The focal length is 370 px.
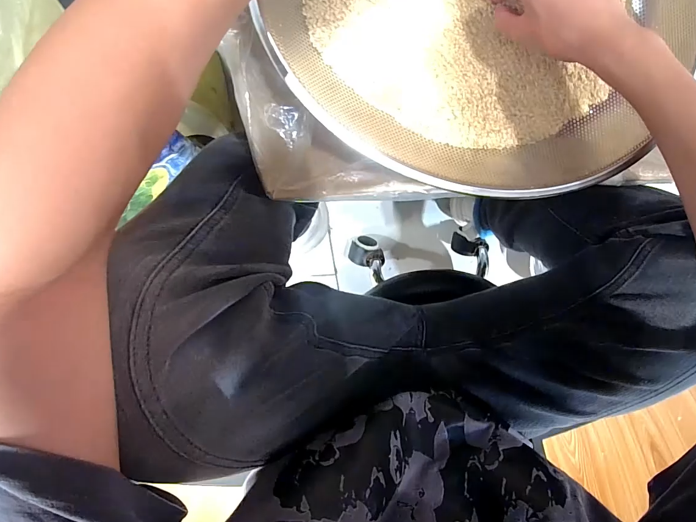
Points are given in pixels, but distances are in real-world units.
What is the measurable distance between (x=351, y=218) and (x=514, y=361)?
0.60 m

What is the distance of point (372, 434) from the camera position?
227 millimetres

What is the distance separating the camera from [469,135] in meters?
0.32

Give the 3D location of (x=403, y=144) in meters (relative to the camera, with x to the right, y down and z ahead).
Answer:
(0.047, -0.098, 0.301)

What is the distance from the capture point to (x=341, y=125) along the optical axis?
0.27 meters

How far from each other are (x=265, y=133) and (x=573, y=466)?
3.119 feet

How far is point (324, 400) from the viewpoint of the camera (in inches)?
10.37

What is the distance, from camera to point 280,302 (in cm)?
24.6

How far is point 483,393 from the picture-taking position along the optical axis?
324 mm

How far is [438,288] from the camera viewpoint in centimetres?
57.2

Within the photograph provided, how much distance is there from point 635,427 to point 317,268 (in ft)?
2.98

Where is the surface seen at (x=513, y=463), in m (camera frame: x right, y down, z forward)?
(0.105, 0.129, 0.196)

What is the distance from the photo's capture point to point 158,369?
0.484 feet

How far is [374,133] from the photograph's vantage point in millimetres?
289

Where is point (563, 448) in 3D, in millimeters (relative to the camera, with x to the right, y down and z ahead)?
(542, 476, 741)

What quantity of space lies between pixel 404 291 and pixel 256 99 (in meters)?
0.37

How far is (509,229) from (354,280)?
35.5cm
